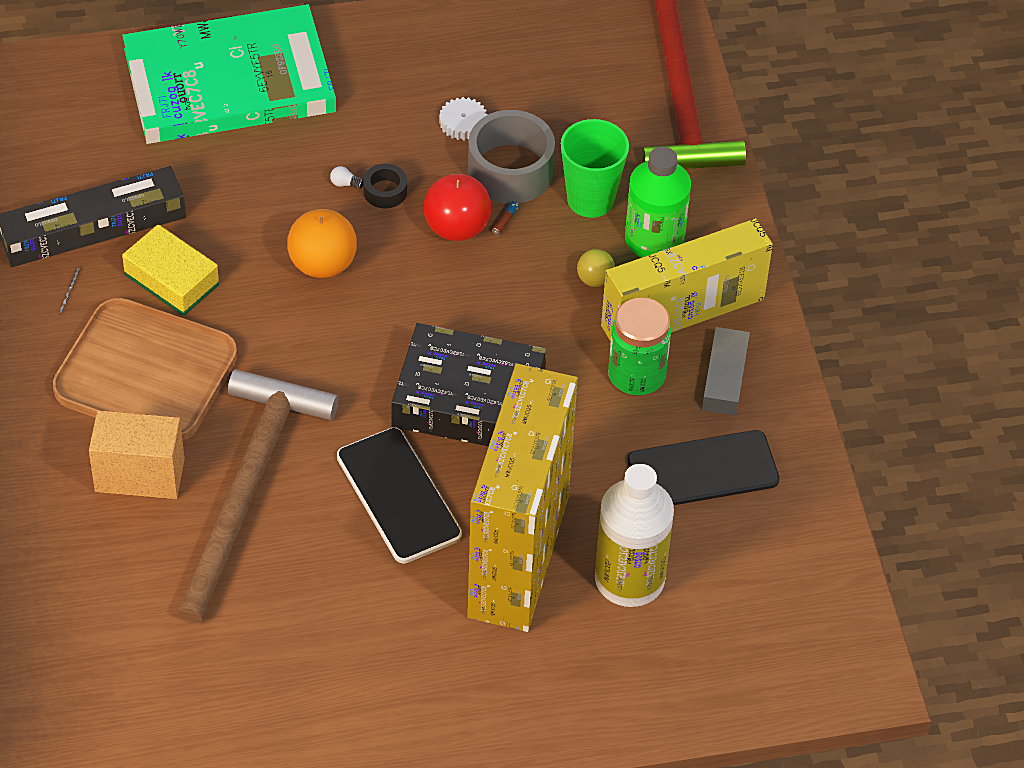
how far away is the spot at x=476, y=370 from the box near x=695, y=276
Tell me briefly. Best guess: 0.25 m.
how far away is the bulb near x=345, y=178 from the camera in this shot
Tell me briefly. Maybe 3.20 m.
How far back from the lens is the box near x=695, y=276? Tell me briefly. It's roughly 3.05 m from the lens.
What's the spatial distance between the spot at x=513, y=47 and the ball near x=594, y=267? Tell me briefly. Around 0.36 m, point to point.
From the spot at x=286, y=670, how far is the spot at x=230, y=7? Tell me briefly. roughly 1.77 m
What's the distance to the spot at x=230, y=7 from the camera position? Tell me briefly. I'd estimate 4.40 m.
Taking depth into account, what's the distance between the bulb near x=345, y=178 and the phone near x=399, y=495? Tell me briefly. About 0.41 m apart.
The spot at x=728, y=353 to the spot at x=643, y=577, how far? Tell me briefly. It comes to 0.31 m.
